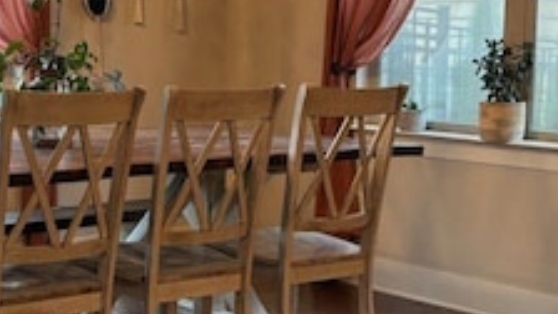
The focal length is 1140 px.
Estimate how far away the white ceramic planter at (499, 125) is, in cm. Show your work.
Endpoints: (477, 122), (525, 122)
Physical size: about 19.4 cm
Size in pixels = 525 - 477 = 48 px
Distance from the camera = focal length * physical size / size in pixels = 1140 * 19.4 / 48 = 460.8 cm
